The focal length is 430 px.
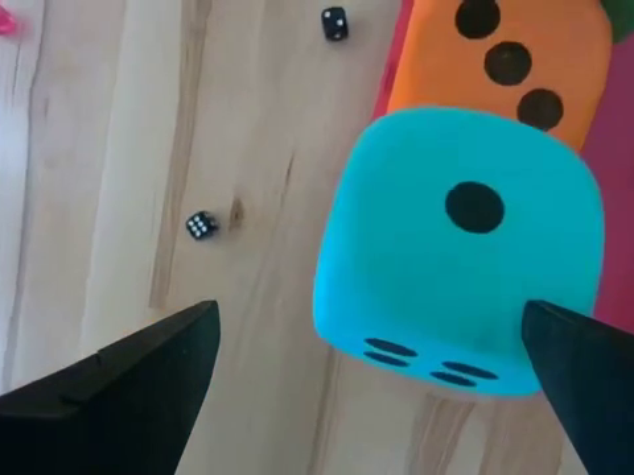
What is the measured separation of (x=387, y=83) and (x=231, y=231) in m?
0.13

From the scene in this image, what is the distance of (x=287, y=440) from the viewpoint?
26.4 centimetres

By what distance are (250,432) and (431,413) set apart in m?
0.11

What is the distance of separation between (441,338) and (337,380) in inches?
6.27

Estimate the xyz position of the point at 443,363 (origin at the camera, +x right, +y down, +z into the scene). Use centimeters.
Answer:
(3.7, 3.7, 12.2)

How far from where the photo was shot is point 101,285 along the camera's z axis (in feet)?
0.92

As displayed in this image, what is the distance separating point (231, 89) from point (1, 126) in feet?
0.51

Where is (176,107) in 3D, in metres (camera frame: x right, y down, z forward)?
(-0.086, -0.080, 0.267)

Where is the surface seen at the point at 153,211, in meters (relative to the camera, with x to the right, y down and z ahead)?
(-0.102, -0.016, 0.271)

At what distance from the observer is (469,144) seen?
0.12 metres

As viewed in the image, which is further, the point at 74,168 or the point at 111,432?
the point at 74,168

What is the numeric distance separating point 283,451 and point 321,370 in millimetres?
58

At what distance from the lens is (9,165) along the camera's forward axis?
0.935ft

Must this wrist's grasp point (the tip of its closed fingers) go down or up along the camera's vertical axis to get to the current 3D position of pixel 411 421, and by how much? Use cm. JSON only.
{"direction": "down", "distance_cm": 9.0}

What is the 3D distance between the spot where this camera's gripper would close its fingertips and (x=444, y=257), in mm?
24

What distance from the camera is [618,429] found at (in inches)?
2.89

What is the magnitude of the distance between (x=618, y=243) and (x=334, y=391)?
18.4cm

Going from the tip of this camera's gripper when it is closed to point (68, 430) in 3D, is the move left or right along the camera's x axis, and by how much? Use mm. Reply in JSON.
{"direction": "left", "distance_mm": 47}

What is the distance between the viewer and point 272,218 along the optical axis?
0.26 meters

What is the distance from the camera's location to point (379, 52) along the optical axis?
0.810 feet

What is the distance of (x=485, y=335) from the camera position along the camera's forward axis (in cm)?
11.0

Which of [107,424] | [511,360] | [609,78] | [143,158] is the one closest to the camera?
[107,424]

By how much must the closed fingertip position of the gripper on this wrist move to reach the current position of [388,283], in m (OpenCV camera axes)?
(0.004, -0.008, 0.005)

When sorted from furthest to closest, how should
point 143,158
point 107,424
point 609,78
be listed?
point 143,158, point 609,78, point 107,424

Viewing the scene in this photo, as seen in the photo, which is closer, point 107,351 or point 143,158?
point 107,351

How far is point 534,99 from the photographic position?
128 mm
